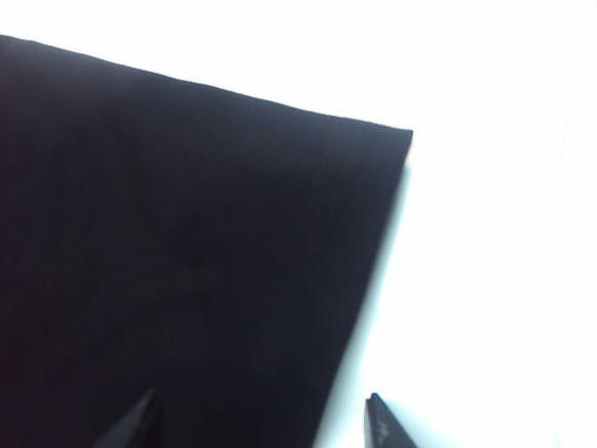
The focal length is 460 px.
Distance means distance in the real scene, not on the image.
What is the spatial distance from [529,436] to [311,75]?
10.8 cm

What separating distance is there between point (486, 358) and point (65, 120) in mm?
156

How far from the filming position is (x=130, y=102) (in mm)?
159

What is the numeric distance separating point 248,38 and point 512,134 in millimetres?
85

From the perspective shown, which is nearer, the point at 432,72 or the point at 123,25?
the point at 432,72

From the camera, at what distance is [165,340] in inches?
5.40

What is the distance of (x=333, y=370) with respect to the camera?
120 millimetres

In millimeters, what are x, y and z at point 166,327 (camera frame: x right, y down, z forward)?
(-39, 31, 138)

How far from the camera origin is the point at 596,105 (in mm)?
106

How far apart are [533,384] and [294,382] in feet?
0.187

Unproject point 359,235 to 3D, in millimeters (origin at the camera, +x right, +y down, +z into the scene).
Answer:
(16, 3, 122)

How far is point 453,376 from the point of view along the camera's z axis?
4.29 inches

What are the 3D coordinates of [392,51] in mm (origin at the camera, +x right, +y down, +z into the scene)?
(26, -48, 129)

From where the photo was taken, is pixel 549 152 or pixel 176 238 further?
pixel 176 238

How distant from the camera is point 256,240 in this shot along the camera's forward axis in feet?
0.434

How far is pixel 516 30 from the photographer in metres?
0.116

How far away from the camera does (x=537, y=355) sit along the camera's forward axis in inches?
4.05

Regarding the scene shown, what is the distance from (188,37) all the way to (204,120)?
3.3cm

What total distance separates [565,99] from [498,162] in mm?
20

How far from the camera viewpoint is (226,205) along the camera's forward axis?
13.8 cm
